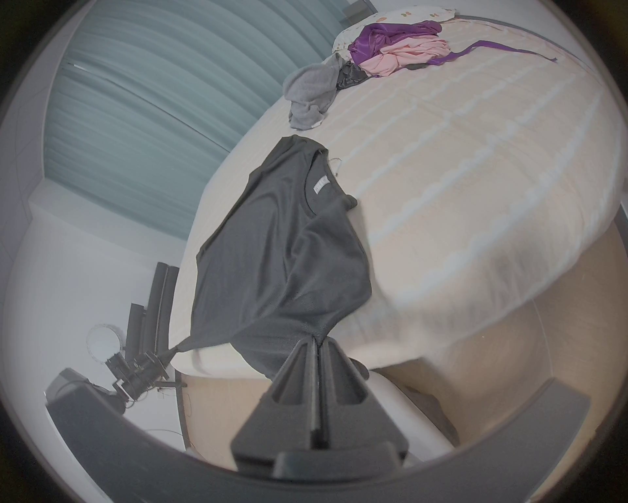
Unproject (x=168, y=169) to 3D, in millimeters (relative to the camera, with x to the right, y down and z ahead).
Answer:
(-1537, -869, 1341)

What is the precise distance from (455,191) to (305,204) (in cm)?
21.5

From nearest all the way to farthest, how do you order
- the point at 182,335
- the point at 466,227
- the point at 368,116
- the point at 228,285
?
the point at 466,227
the point at 368,116
the point at 228,285
the point at 182,335

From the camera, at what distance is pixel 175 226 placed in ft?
6.579

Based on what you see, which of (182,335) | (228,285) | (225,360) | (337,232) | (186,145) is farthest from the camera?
(186,145)

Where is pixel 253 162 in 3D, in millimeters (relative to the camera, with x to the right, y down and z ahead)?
(-224, -336, 574)

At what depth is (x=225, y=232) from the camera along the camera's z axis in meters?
0.492

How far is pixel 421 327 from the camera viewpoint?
0.133 metres

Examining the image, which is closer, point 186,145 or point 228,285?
point 228,285

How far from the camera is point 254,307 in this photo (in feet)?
0.898

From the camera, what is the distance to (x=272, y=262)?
11.27 inches

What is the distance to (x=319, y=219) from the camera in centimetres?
21.5

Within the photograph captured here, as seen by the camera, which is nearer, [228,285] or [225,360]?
[225,360]

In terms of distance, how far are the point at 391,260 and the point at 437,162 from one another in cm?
13.4

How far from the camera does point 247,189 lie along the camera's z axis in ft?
1.457

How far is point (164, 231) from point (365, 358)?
9.695ft

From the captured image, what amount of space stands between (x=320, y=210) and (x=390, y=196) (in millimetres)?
107

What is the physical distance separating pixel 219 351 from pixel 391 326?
1.206 feet

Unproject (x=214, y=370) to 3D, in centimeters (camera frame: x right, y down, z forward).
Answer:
(-25.2, 30.2, 33.8)

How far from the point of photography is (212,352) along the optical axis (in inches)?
13.47

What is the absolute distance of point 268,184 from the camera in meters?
0.406

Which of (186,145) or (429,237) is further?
(186,145)

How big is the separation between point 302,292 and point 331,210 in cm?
10.9
